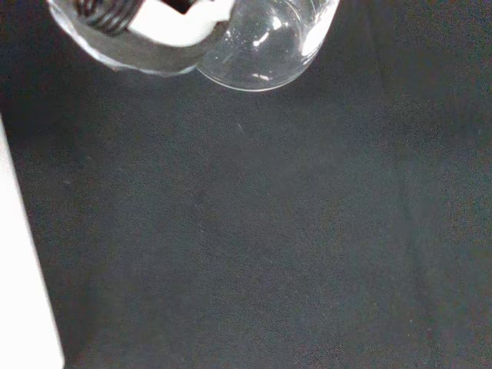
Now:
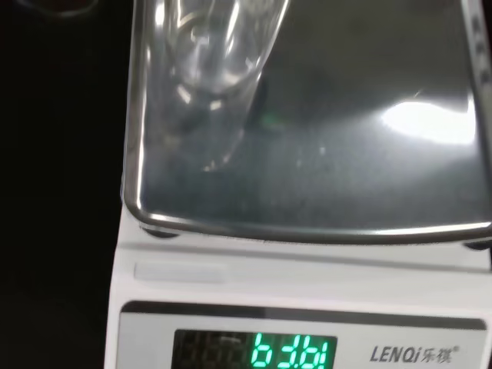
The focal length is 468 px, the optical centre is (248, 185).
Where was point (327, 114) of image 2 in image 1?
out of view
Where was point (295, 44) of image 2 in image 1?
out of view
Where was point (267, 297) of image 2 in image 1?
out of view
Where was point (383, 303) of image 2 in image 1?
out of view
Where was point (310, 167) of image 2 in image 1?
out of view
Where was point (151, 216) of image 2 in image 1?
out of view
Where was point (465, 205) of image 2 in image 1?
out of view
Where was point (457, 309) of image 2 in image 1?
out of view
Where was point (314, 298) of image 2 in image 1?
out of view
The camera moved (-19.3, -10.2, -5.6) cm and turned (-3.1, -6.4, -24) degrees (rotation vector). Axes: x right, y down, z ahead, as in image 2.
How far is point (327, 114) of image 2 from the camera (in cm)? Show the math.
In image 1: out of view, so can't triangulate
Estimated depth ≈ 23.8 cm
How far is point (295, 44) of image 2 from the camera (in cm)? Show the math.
In image 1: out of view, so can't triangulate
Estimated depth ≈ 24.6 cm
